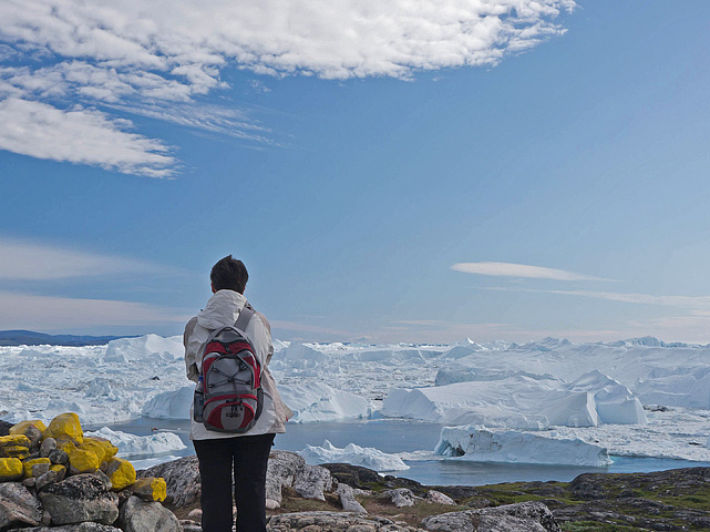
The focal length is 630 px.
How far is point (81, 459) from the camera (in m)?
5.301
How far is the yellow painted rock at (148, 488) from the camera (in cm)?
565.2
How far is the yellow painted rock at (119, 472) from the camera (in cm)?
558.0
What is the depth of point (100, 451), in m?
5.590
